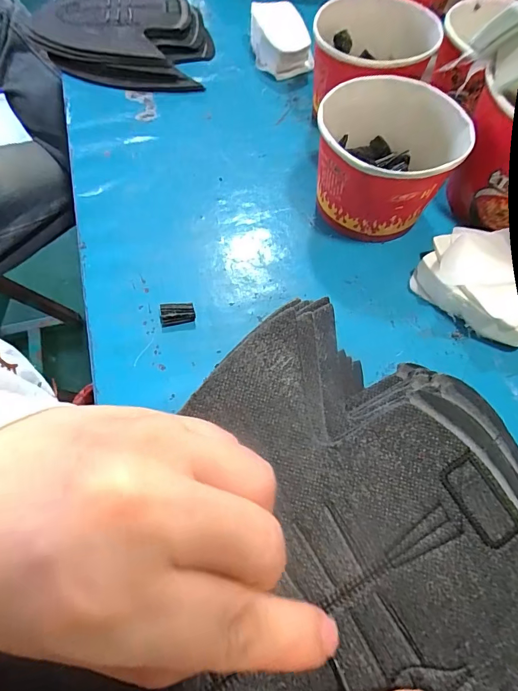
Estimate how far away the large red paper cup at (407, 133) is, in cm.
35.9
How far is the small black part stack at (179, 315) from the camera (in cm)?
31.6
